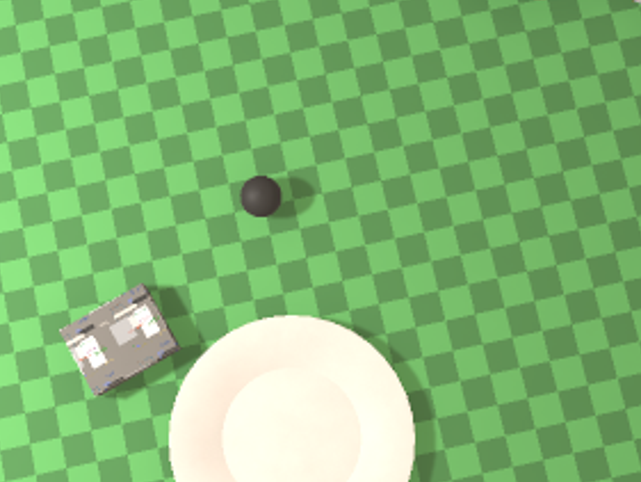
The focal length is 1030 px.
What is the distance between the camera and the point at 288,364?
37.90 inches

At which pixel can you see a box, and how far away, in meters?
(119, 339), 0.939 meters

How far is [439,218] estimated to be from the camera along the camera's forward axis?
3.257ft

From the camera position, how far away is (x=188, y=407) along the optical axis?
0.94 meters

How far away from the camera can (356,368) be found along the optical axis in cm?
95.7

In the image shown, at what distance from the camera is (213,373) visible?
3.122ft

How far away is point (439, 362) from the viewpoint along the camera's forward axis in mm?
972

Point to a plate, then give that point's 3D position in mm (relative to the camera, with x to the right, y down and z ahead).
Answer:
[290,439], at (-28, 185, 953)
